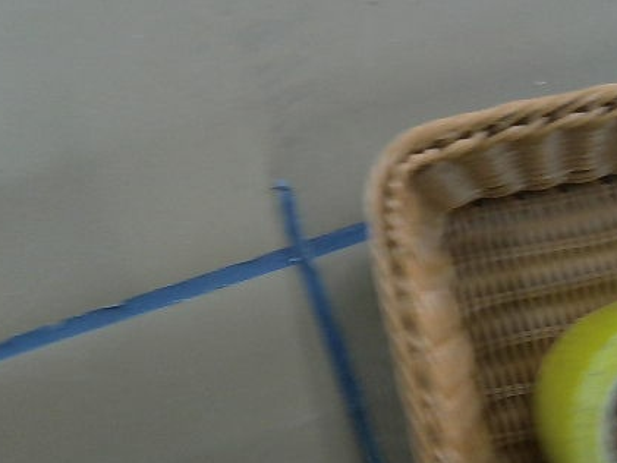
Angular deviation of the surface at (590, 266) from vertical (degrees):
88
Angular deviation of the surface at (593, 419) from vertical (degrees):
89
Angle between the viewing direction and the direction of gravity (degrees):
3
